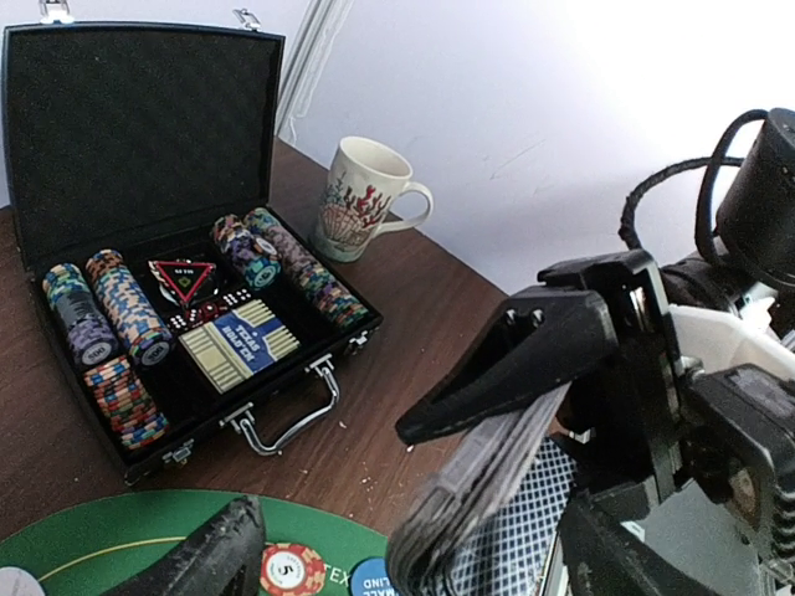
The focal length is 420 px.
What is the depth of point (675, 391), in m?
0.13
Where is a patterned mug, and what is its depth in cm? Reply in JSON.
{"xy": [368, 174], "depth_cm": 43.2}
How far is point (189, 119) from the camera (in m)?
0.35
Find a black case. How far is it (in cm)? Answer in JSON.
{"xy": [139, 124], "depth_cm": 30.4}
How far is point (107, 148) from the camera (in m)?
0.29
